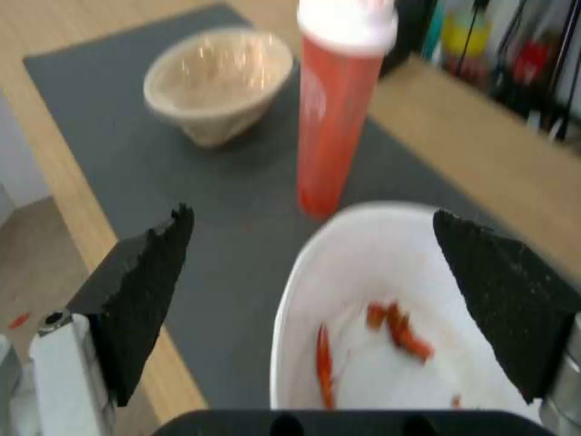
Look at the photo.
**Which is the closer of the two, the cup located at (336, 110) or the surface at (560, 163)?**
The cup located at (336, 110)

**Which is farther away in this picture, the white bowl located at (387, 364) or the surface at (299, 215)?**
The surface at (299, 215)

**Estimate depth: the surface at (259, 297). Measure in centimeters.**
About 31 cm

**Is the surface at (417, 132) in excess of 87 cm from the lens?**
Nope

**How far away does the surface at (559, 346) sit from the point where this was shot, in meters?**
About 0.07 m

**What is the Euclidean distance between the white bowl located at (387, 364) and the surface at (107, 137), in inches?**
About 17 in

